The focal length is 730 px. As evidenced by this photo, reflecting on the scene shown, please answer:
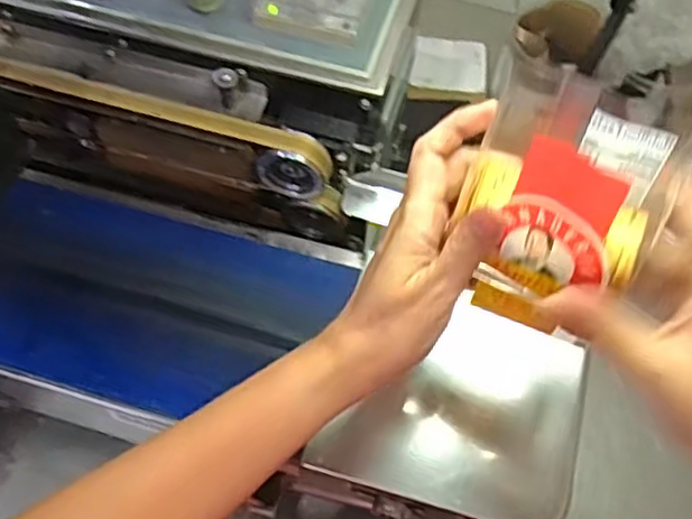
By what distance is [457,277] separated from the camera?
1.126 feet

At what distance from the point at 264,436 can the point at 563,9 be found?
55.3 centimetres

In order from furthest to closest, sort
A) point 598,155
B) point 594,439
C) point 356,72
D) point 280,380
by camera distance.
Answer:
point 594,439, point 356,72, point 280,380, point 598,155

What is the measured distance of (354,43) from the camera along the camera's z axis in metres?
0.49

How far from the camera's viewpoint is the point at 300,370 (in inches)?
14.22

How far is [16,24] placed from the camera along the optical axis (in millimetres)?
512

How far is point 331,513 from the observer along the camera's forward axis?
1.917 ft

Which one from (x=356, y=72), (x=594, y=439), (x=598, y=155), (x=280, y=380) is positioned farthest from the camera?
(x=594, y=439)

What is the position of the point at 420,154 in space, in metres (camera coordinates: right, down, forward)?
(0.037, -0.053, 0.363)

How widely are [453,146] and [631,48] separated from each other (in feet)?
1.41

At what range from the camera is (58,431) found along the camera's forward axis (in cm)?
60.6

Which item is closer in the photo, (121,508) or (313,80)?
(121,508)

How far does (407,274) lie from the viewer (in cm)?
34.9

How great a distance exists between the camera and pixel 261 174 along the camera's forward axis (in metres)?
0.50

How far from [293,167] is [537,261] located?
20.7cm

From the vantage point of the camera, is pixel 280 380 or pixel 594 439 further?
pixel 594 439

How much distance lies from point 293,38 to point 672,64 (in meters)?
0.43

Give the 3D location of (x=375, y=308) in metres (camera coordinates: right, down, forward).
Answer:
(0.014, 0.023, 0.354)

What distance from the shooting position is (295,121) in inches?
19.80

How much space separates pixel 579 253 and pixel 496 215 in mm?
40

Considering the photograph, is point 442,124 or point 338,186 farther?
point 338,186

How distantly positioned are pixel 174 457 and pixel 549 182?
0.21m

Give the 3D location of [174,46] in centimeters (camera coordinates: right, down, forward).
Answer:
(-11.8, -14.7, 50.0)
